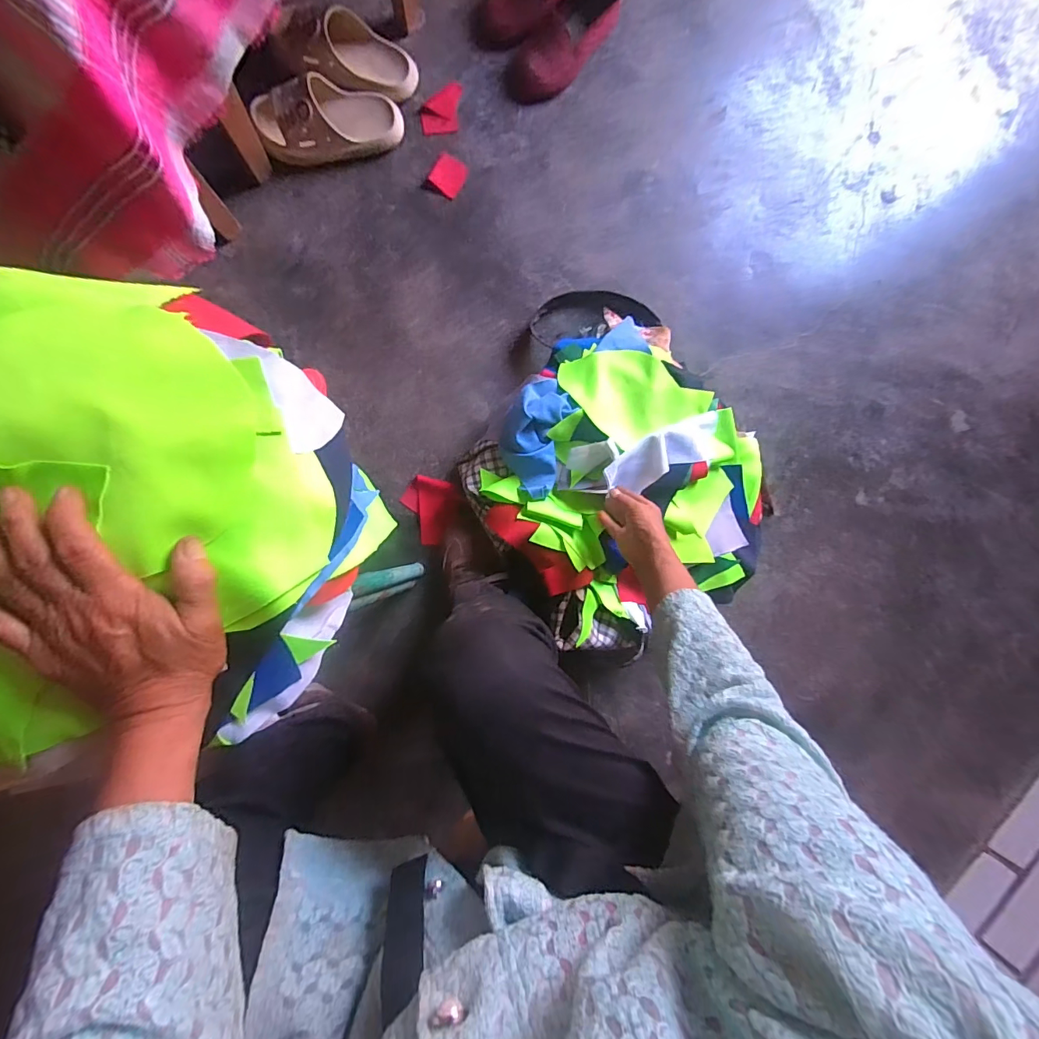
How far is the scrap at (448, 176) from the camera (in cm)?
73.4
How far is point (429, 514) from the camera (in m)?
0.740
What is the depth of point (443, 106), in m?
0.727
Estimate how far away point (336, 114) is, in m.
0.655
